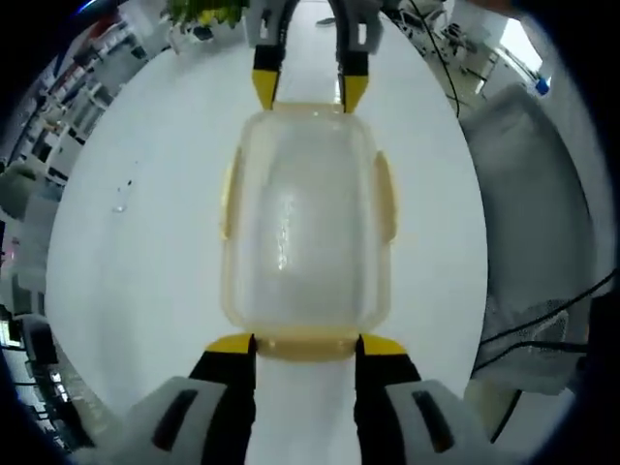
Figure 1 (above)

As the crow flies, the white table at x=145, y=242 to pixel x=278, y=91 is 32.7 cm.
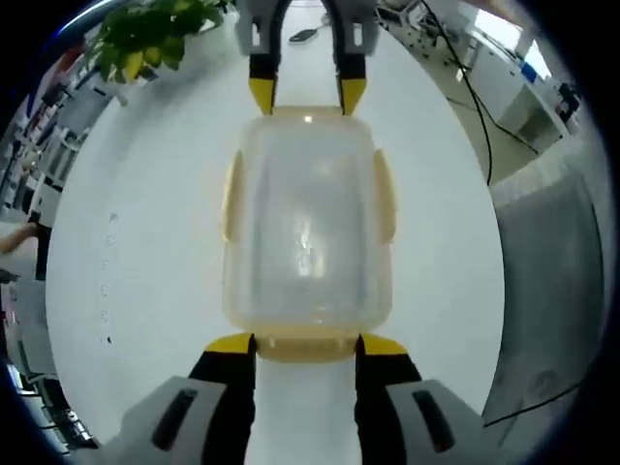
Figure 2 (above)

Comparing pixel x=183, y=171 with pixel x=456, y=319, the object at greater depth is pixel x=183, y=171.
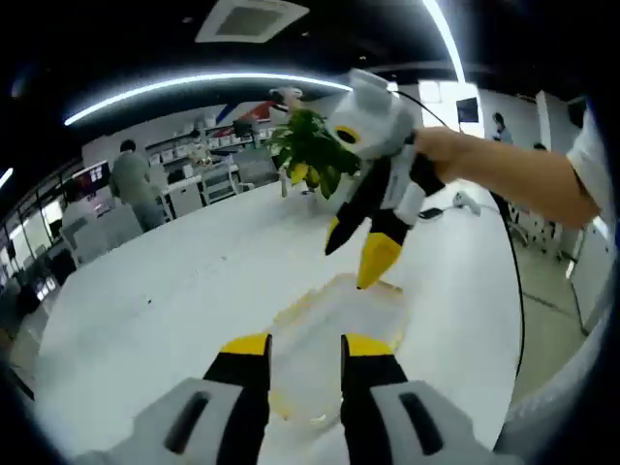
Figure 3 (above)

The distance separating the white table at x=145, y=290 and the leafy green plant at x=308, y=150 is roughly 54.5 cm.
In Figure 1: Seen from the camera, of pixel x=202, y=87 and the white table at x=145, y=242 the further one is pixel x=202, y=87.
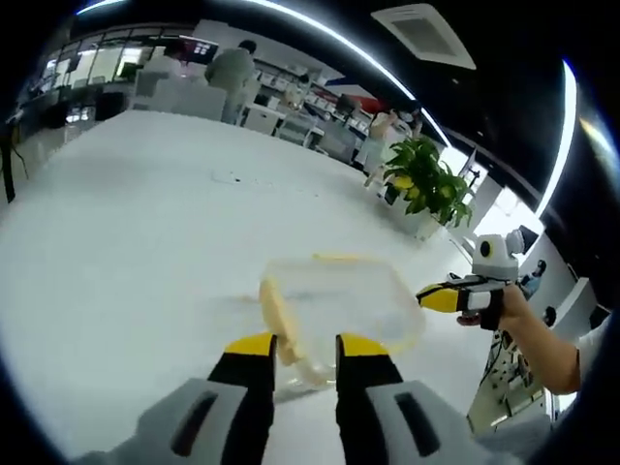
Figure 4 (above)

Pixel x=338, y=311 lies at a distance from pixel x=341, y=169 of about 90.3 cm.
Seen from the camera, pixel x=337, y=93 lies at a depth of 485.7 cm.
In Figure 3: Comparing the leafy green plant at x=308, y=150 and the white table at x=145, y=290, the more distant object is the leafy green plant.
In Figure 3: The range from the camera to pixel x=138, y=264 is 47.8 cm.
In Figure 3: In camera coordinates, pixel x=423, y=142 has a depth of 15.5 cm.
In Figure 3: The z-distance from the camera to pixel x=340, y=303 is 30.9 cm.
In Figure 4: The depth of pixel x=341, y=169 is 98.1 cm.
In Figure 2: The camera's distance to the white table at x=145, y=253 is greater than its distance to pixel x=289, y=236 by 3.5 cm.
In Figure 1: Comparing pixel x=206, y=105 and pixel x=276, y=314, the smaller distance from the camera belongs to pixel x=276, y=314.
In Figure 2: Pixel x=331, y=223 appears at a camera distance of 18.1 cm.
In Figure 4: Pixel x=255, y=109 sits 230.5 cm from the camera.
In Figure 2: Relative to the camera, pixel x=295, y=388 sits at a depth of 16.8 cm.
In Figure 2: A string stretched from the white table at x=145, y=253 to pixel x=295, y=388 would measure 25.0 cm.
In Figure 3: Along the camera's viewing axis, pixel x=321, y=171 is 51.8 cm out.
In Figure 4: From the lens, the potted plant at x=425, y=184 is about 54.8 cm away.
